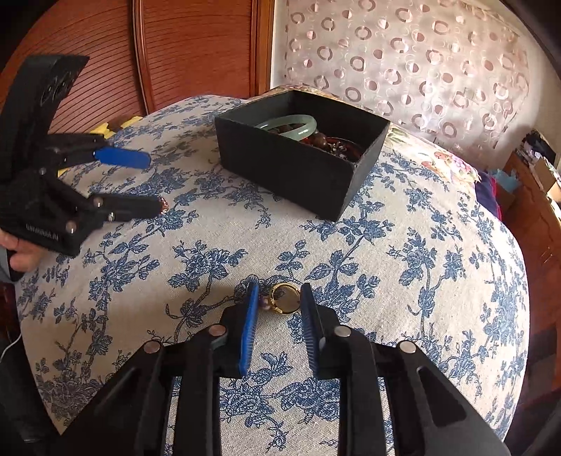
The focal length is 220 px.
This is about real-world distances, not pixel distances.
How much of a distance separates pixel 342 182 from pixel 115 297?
0.591 feet

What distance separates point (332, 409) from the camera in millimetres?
88

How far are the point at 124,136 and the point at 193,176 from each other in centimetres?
22.9

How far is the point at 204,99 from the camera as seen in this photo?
0.36 meters

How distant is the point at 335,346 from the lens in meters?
0.07

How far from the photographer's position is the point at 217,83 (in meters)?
0.90

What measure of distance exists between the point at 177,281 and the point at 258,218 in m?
0.08

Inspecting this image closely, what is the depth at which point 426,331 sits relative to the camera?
0.374 feet

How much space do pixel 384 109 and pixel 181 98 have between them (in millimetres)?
1670

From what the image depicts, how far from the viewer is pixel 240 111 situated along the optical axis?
18.0cm

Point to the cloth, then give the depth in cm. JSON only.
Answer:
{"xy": [421, 281], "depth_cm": 13.8}

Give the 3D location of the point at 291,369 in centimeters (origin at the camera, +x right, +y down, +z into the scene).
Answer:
(0.7, 7.3, 10.4)

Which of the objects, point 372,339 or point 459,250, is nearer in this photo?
point 372,339

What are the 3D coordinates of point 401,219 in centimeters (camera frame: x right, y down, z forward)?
(11.3, -1.6, 17.5)

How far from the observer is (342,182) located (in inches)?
5.36

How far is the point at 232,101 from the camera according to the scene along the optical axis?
339 mm

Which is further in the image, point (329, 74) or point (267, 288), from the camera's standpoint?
point (329, 74)

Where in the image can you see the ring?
(285, 298)

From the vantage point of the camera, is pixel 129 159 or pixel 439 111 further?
pixel 439 111
